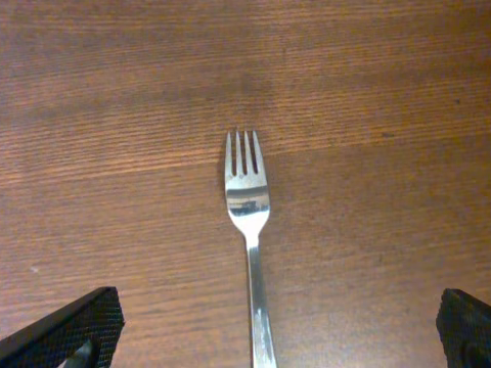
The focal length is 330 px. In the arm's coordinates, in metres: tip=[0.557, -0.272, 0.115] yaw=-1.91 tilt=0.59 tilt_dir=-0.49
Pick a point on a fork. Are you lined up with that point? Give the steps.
Fork: pixel (246, 184)
Spot straight below the gripper: (257, 265)
Error right in the picture ≈ -0.009 m
Error up in the picture ≈ 0.049 m
Picture right, in the arm's axes = (cos(yaw), sin(yaw)) = (cos(-1.91), sin(-1.91)) = (-0.333, -0.943)
Picture up, in the arm's axes = (-sin(yaw), cos(yaw)) = (0.943, -0.333)
Move = error right × picture right + error up × picture up = -0.009 × (-0.333, -0.943) + 0.049 × (0.943, -0.333) = (0.049, -0.008) m
New position = tip + move = (0.557, -0.272) + (0.049, -0.008) = (0.606, -0.280) m
Length of the move = √(0.049² + (-0.008)²) = 0.050 m
Lined up (within 0.02 m)? 0.050 ≥ 0.02, so no
